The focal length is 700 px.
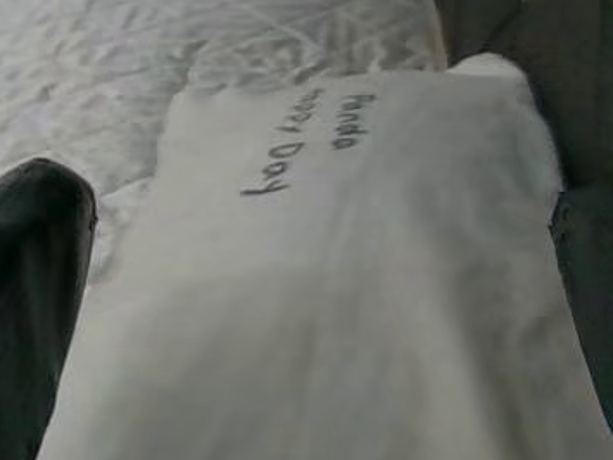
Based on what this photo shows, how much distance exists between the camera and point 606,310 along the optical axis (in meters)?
0.093

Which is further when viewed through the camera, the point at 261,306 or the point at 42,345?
the point at 261,306

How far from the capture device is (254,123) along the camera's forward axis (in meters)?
0.516

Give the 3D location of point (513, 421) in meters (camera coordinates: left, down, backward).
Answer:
(-0.083, 0.077, -0.296)

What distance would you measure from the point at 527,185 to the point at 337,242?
14.5cm

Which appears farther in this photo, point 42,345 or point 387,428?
point 387,428

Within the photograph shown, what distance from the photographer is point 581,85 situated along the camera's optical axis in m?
0.466

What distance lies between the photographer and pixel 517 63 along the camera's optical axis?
605 millimetres

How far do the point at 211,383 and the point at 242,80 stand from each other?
570 millimetres

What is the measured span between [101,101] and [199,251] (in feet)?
1.466

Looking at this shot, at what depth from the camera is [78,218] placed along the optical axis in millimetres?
93

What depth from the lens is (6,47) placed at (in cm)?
87.0

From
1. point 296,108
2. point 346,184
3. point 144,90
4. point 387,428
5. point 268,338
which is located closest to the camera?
point 387,428

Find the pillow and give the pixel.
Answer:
(353, 334)

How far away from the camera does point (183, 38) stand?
0.912m

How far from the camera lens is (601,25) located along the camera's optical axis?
0.440 m

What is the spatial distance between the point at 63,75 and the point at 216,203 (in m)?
0.487

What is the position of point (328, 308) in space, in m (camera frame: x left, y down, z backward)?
(-0.010, 0.038, -0.345)
